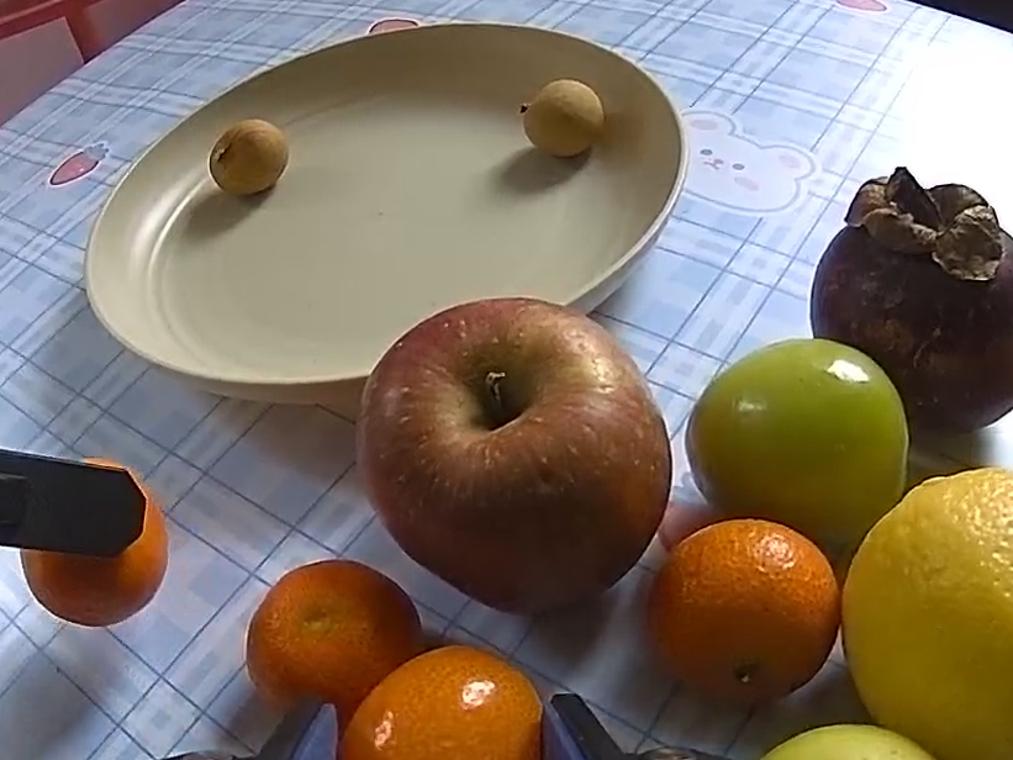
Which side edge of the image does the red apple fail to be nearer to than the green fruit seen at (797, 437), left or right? Right
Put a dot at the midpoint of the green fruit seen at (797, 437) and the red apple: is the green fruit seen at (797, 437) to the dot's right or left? Right
